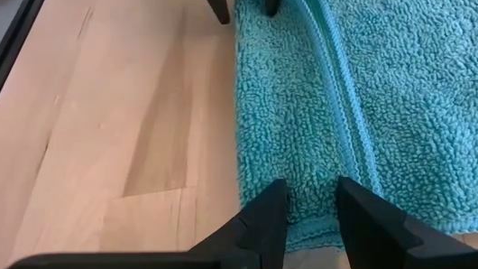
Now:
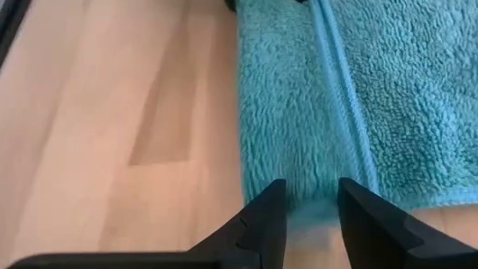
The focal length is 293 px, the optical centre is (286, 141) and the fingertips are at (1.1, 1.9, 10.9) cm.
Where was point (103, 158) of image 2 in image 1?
[94, 189]
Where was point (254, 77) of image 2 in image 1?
[253, 91]
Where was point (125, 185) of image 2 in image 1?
[118, 218]
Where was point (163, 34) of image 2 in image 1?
[160, 54]
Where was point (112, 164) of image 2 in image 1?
[106, 195]
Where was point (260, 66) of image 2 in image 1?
[258, 80]
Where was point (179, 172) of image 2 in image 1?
[176, 200]
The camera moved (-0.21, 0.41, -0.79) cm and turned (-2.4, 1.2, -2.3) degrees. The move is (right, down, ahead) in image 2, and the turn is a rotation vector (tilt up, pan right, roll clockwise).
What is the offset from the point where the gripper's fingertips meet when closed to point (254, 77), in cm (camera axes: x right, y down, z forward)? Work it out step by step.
Match in image 1: (253, 91)
Lens distortion: small
With the camera's turn undone = (253, 91) rotated by (2.4, -1.2, 2.3) degrees = (249, 77)
Parallax in x = 249 - 254 = -5 px, too small to triangulate
Depth by eye ~ 13.7 cm
Right of the camera = (x - centre x) * depth / focal length = (254 - 286) * 13.7 / 293 = -1.5 cm
Down from the camera = (y - centre y) * depth / focal length = (77 - 141) * 13.7 / 293 = -3.0 cm
From the fingertips = (right, down, depth) - fingertips = (-1.5, -3.0, 13.7) - (1.1, 1.9, 10.9) = (-2.6, -4.9, 2.8) cm
Between the fingers? no
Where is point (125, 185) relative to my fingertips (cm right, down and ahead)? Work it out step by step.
Match in image 1: (118, 218)
Lens distortion: small
With the camera's turn undone = (118, 218) rotated by (2.4, -1.2, 2.3) degrees = (109, 199)
Parallax in x = 109 - 125 = -16 px
Pixels from centre = 109 - 286 = -177 px
Depth = (focal length * move right - pixels from centre * move ahead) / parallax = (293 * (-0.21) - (-177) * (-0.79)) / (-16) = (-61.53 - 139.83) / (-16) = -201.36 / (-16) = 12.6 cm
Right of the camera = (x - centre x) * depth / focal length = (125 - 286) * 12.6 / 293 = -6.9 cm
Down from the camera = (y - centre y) * depth / focal length = (185 - 141) * 12.6 / 293 = 1.9 cm
From the fingertips = (right, down, depth) - fingertips = (-6.9, 1.9, 12.6) - (1.1, 1.9, 10.9) = (-8.0, 0.0, 1.7) cm
Between the fingers? no
